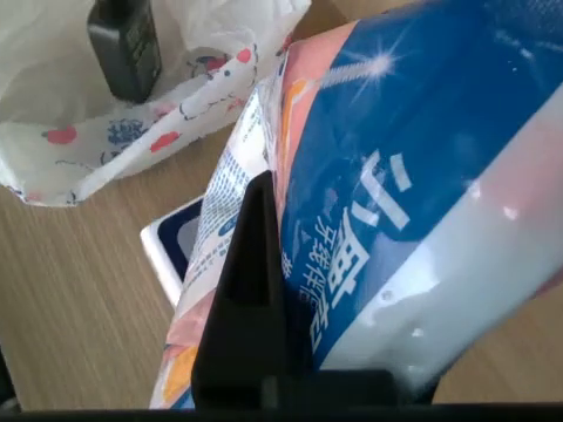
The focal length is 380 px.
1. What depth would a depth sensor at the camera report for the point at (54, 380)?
281 millimeters
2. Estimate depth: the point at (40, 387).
277 millimeters
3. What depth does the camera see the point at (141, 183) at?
357 millimeters
